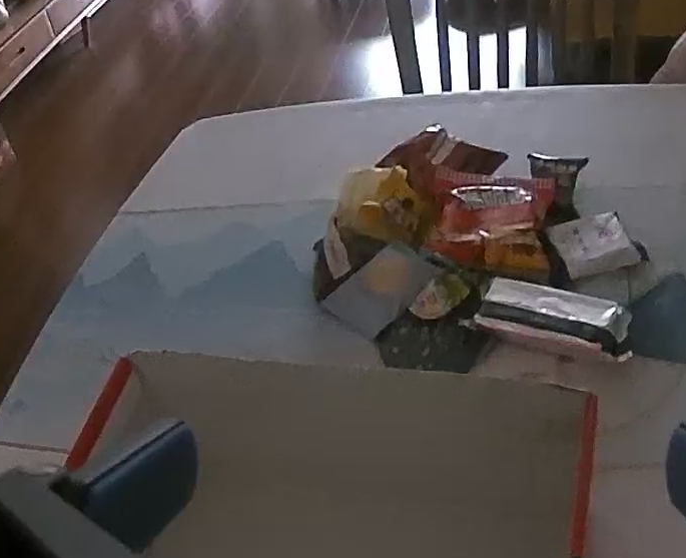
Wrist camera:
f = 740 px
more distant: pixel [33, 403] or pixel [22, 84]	Pixel [22, 84].
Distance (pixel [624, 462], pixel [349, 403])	18.1 centimeters.
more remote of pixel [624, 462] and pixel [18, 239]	Pixel [18, 239].
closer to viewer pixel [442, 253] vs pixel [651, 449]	Pixel [651, 449].
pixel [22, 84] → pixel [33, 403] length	286.2 centimeters.
